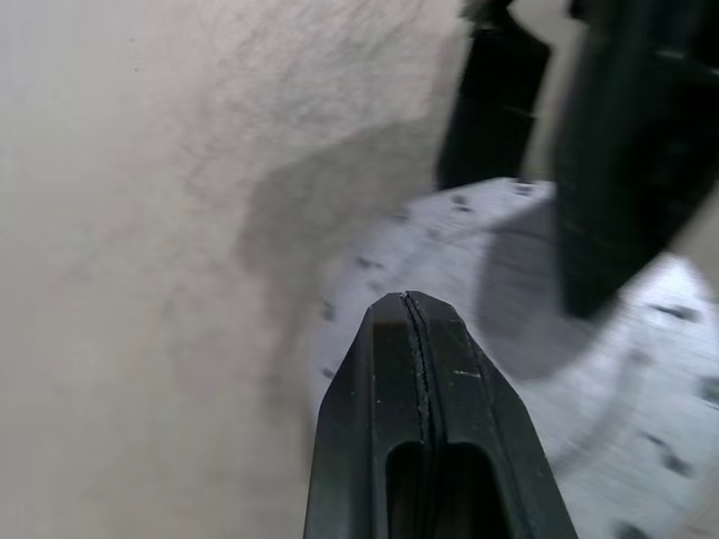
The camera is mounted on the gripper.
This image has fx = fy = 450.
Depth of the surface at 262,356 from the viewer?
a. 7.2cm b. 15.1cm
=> b.
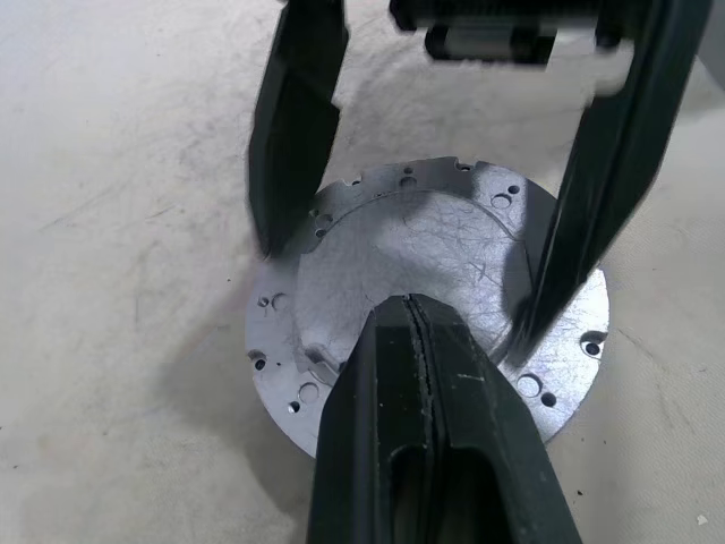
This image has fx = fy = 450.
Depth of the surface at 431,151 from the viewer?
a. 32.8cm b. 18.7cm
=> b.
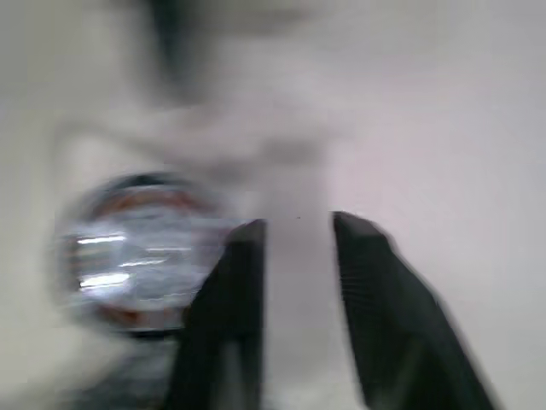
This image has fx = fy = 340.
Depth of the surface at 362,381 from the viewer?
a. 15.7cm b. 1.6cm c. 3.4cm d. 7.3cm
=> d.
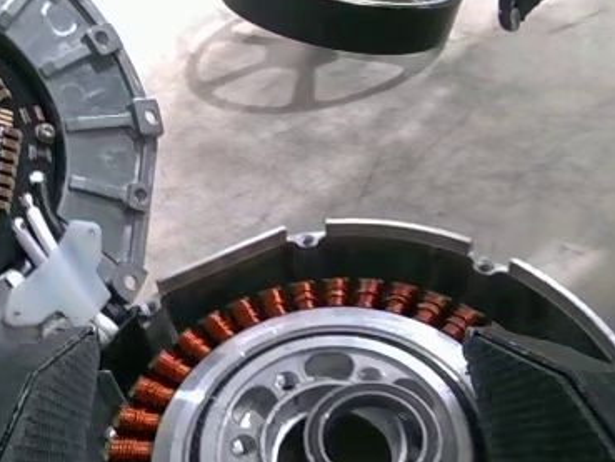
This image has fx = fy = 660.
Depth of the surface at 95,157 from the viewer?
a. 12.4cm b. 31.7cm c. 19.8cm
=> a.
